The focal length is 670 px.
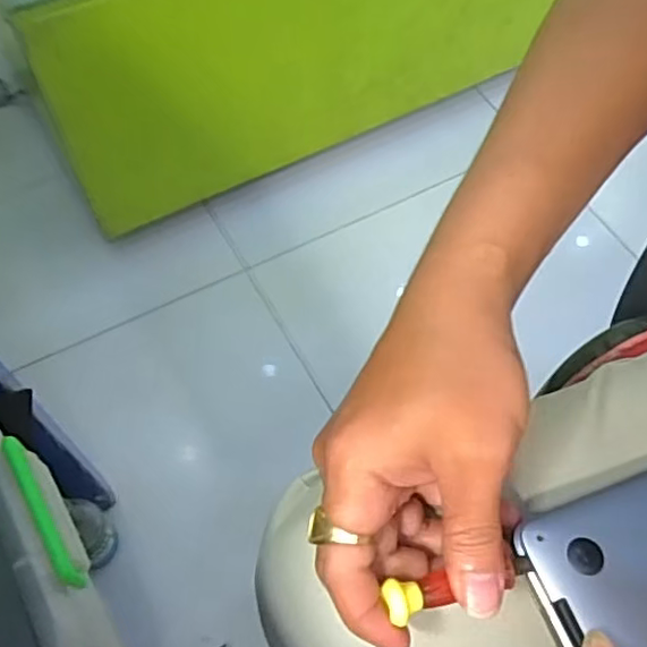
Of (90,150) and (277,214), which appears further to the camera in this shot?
(277,214)

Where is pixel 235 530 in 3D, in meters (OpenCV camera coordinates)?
(-0.119, 0.281, 0.913)

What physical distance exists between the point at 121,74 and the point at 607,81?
714mm

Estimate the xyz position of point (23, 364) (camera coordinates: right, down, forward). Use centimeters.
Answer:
(-43.3, 5.9, 98.2)

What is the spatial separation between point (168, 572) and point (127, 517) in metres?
0.090

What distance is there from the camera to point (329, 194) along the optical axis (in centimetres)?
116.7

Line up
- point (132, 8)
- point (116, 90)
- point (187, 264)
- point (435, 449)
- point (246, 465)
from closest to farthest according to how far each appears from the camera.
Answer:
point (435, 449)
point (132, 8)
point (116, 90)
point (246, 465)
point (187, 264)

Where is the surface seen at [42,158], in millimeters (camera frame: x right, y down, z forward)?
(-525, -309, 1270)

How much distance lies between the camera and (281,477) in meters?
0.972

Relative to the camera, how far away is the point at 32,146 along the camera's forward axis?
1268 millimetres

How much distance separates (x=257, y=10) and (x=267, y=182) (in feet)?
1.029

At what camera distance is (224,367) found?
1.046m

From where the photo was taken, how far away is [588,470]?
31.2 cm

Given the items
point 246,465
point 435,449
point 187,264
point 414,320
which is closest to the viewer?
point 435,449

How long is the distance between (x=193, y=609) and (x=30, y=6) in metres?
0.733

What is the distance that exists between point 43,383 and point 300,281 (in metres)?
0.429

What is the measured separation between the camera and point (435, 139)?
1224 mm

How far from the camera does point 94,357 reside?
3.332 feet

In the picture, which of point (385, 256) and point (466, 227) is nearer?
point (466, 227)

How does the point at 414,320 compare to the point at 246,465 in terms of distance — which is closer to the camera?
the point at 414,320

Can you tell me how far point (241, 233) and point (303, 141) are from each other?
0.189m

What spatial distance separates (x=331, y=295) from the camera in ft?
3.776

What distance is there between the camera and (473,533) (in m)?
0.248
